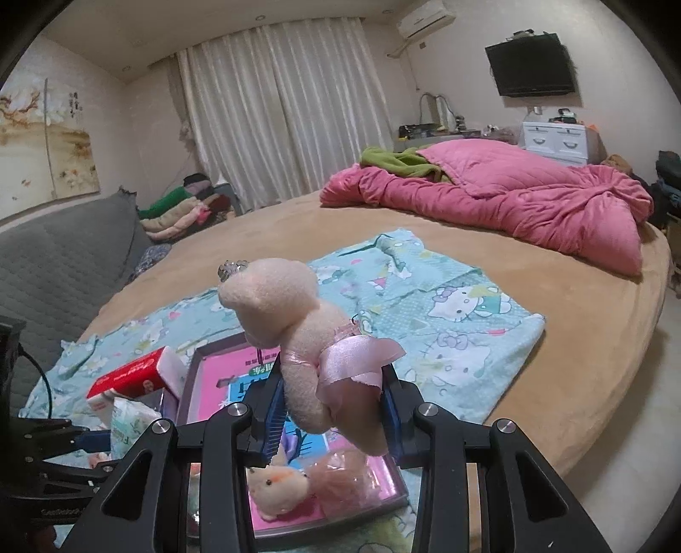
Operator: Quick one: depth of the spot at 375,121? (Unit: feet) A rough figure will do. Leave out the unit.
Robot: 9
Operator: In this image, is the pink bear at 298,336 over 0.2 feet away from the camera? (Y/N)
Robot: Y
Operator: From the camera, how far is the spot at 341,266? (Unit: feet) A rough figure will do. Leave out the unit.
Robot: 2
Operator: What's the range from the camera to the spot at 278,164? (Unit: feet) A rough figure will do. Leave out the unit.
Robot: 8
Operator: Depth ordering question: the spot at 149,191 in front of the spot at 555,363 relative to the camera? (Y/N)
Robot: N
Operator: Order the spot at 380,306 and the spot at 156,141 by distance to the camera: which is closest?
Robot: spot at 380,306
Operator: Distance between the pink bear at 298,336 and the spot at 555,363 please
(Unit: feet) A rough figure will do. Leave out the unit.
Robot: 1
